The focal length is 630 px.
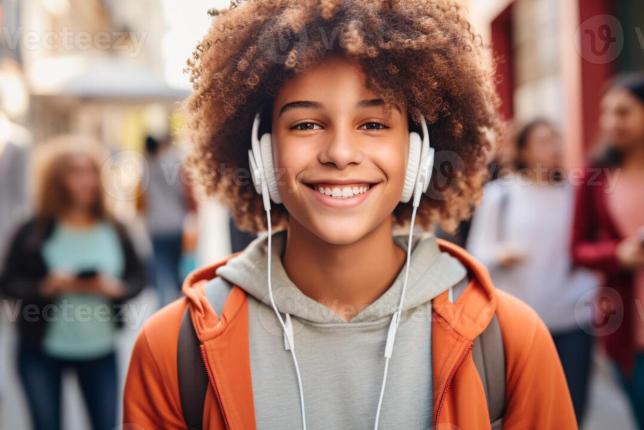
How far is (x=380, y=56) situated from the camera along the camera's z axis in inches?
59.6

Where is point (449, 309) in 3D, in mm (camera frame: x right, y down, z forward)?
(305, 224, 1509)

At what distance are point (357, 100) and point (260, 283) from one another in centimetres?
51

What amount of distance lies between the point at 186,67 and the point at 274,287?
67 centimetres

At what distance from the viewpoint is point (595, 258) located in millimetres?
3047

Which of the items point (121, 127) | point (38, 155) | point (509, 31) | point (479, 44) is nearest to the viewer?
point (479, 44)

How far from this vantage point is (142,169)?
708 cm

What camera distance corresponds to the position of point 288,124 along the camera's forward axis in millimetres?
1508

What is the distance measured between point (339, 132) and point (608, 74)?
17.9 feet

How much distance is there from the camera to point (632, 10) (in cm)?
584

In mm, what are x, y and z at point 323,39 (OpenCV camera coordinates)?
(3, -418, 1482)

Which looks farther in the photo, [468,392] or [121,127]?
[121,127]

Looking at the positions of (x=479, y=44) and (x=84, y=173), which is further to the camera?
(x=84, y=173)

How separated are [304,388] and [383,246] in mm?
413

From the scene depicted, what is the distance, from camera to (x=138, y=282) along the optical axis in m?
3.45

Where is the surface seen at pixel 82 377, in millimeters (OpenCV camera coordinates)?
(-1196, 813, 3183)

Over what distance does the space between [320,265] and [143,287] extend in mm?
2126

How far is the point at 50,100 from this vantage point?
10.9m

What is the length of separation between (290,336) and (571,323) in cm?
236

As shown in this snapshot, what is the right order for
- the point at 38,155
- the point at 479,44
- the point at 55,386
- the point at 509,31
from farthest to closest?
the point at 509,31 → the point at 38,155 → the point at 55,386 → the point at 479,44

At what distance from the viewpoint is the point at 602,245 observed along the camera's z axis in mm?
3072

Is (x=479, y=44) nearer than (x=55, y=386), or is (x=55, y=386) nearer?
(x=479, y=44)

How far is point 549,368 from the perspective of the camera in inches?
58.6
